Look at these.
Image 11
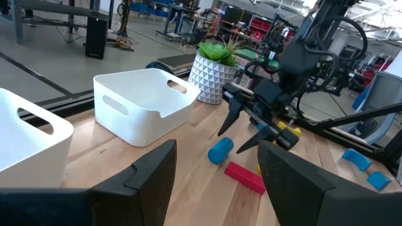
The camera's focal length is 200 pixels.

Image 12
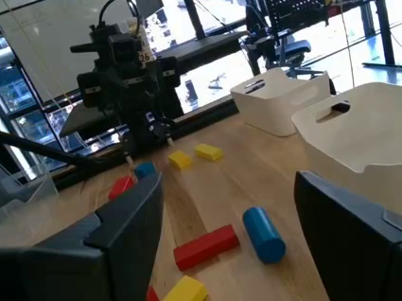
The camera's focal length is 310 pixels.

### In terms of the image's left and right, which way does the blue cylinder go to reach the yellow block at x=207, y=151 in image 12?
left

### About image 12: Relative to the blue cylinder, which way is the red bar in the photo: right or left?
left

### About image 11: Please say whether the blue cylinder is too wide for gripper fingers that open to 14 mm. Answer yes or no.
yes

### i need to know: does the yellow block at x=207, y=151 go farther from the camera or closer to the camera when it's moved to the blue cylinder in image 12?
closer

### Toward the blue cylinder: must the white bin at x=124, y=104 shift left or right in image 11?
right

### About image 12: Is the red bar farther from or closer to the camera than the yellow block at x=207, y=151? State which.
closer

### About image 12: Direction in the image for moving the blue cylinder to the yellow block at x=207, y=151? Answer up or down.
up

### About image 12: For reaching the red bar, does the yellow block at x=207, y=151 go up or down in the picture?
down

